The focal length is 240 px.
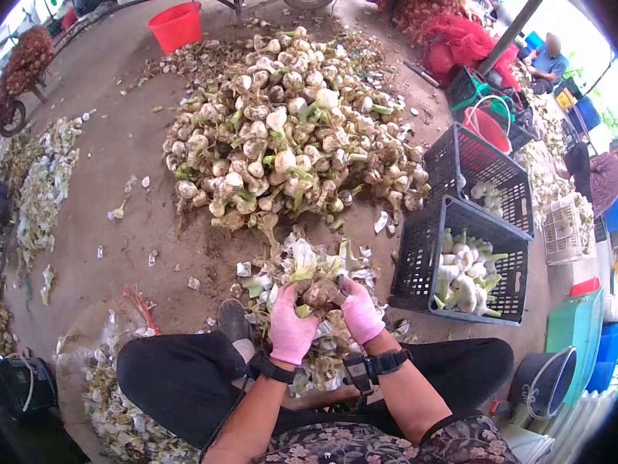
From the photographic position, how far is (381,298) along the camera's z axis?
68.5 centimetres

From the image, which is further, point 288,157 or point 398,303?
point 398,303

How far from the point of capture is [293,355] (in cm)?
33.2

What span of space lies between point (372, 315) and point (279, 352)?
155 mm

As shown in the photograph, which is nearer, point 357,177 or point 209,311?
point 209,311

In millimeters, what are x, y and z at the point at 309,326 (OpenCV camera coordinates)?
(2, 147, 348)

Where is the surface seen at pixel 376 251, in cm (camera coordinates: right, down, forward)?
(21.0, 6.2, 71.7)

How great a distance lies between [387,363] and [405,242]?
1.553ft

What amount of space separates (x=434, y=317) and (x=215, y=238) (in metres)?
0.75

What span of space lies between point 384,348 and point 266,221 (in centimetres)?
45.8

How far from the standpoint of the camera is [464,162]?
77.1cm

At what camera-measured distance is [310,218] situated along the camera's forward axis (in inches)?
28.17

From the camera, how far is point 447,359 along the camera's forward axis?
452 mm

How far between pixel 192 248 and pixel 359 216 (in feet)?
1.75

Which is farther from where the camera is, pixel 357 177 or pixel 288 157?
pixel 357 177

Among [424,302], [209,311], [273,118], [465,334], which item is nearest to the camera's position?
[424,302]

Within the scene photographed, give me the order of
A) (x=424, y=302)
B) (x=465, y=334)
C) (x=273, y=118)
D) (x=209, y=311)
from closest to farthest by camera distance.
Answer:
(x=424, y=302) < (x=273, y=118) < (x=209, y=311) < (x=465, y=334)

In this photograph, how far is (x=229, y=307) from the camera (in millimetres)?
602

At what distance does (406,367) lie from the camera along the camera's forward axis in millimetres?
310

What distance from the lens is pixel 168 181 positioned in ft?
2.33

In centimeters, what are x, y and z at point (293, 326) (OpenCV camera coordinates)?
(-2.3, 14.2, 33.9)

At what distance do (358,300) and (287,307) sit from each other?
11.0 cm

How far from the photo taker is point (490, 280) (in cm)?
58.6
